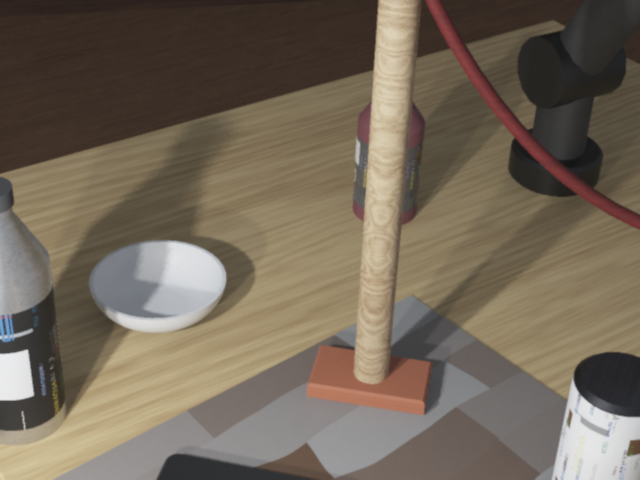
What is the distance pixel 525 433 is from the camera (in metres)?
0.935

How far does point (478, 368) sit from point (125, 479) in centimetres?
31.1

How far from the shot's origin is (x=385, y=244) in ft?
2.884

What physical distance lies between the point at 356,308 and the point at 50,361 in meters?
0.296

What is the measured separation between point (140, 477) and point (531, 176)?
1.812 ft

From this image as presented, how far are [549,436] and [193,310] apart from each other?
327 millimetres

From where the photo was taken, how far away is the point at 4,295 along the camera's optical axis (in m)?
0.828

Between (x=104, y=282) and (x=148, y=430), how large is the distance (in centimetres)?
17.8

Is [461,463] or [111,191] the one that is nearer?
[461,463]

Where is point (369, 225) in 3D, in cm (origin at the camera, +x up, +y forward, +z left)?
(1.1, 87.5, -3.7)

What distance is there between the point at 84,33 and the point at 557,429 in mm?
2292

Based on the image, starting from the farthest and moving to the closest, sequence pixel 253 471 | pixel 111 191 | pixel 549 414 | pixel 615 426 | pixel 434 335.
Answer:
pixel 111 191
pixel 434 335
pixel 549 414
pixel 253 471
pixel 615 426

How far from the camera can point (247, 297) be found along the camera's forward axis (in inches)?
42.22

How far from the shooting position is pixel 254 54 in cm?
292.2

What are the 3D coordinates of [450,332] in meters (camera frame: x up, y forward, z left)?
(-0.081, 1.038, -0.114)

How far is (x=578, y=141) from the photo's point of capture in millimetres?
1221

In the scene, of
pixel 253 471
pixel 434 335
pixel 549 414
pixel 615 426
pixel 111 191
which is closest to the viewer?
pixel 615 426

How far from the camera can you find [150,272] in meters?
1.080

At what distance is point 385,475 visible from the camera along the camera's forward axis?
2.927ft

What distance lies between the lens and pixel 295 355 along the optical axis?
1.005 metres

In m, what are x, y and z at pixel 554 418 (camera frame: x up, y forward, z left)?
(-0.143, 0.951, -0.188)

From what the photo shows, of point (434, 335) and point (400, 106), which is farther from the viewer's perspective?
point (434, 335)
